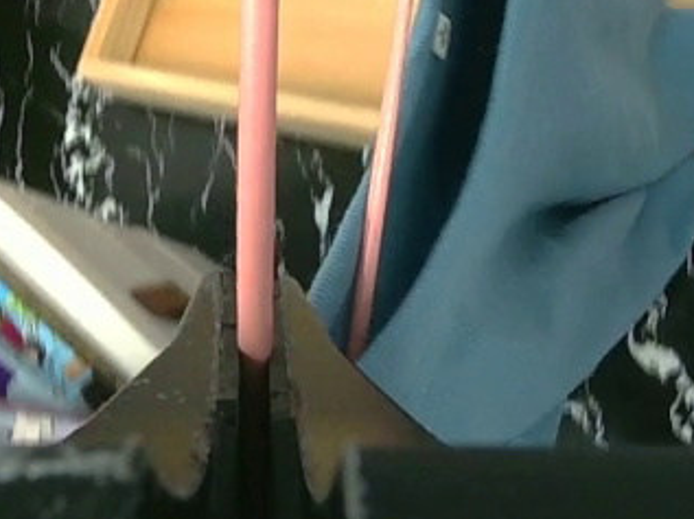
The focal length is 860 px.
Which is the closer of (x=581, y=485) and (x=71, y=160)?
(x=581, y=485)

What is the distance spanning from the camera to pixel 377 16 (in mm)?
640

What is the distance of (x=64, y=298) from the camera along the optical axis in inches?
15.40

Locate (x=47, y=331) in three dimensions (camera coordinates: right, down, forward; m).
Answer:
(-0.135, 0.033, 0.380)

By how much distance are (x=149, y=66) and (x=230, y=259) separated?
0.188m

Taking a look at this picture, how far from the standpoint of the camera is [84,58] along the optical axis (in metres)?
0.672

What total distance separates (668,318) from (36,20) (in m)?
0.594

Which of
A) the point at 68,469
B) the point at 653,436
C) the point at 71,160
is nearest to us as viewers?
the point at 68,469

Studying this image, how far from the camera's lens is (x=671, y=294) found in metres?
0.546

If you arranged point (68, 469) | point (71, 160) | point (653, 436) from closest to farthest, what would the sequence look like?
point (68, 469) < point (653, 436) < point (71, 160)

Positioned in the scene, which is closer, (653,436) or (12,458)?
(12,458)

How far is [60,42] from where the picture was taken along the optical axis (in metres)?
0.751

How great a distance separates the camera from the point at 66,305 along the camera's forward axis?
0.390 m

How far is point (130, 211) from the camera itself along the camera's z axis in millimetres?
691

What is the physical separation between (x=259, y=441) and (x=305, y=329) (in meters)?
0.019

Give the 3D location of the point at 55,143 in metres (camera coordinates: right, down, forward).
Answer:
(-0.256, -0.102, 0.730)

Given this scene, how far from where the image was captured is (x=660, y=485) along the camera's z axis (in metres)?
0.036

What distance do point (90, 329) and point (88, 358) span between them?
0.014 m

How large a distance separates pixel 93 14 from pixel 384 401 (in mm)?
733

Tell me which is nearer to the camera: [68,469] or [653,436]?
[68,469]

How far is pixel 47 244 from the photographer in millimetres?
402

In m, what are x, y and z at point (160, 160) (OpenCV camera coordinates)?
(-0.153, -0.081, 0.689)
